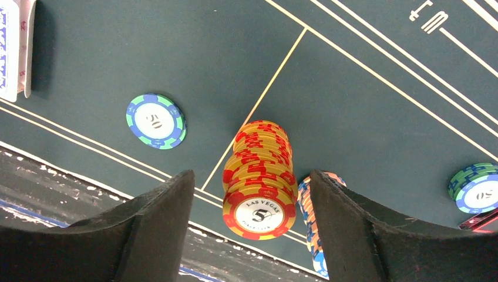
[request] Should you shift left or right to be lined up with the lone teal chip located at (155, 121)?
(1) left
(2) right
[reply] (1)
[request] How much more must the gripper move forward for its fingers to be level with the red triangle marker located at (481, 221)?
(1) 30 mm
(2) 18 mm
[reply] (2)
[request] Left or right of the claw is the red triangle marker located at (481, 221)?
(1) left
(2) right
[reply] (2)
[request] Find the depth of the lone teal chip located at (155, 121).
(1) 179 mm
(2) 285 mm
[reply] (1)
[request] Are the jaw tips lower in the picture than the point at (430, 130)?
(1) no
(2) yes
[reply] (2)
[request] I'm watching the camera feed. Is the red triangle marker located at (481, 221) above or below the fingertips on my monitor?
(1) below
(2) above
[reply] (1)
